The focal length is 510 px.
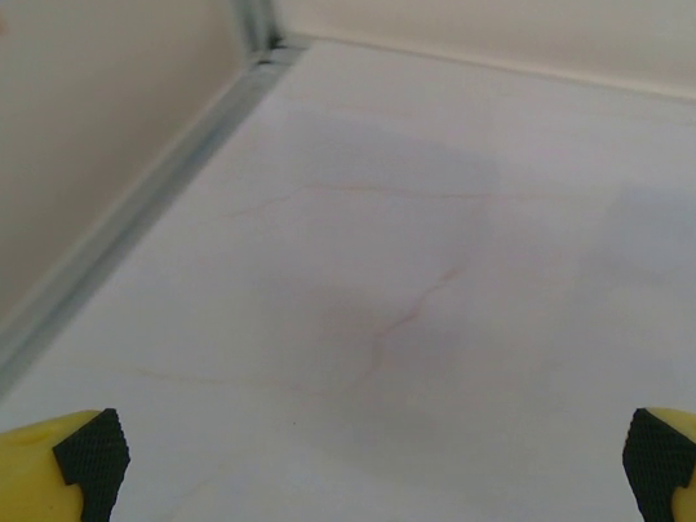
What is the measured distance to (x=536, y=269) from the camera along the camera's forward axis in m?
0.307

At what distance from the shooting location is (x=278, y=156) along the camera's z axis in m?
0.387

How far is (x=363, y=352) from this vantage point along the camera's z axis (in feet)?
0.928

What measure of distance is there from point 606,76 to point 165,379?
41.9cm

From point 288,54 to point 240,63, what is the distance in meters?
0.055

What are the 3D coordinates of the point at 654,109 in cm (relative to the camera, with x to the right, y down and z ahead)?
(24.3, -12.0, 38.9)

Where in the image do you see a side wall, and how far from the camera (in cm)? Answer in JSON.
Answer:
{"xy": [66, 131], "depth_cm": 36.6}

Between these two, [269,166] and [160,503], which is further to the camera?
[269,166]

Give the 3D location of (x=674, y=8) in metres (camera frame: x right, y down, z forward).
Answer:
(0.248, -0.192, 0.369)

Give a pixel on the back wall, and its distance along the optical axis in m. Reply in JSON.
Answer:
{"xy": [531, 1], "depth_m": 0.408}

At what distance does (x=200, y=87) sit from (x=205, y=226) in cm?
20.4

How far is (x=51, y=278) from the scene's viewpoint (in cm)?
36.1

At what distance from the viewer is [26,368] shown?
0.969 ft

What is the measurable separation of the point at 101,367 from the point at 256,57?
13.94 inches

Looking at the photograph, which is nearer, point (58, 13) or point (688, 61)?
point (58, 13)

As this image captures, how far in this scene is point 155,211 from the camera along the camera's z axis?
1.202 feet

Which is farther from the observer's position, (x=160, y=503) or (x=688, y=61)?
(x=688, y=61)

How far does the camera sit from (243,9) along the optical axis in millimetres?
494

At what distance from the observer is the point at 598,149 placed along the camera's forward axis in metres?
0.367
